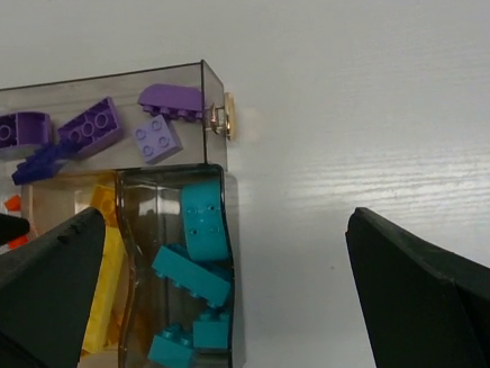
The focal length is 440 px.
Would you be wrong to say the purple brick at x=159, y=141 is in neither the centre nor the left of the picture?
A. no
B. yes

B

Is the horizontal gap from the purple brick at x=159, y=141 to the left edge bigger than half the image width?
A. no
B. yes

A

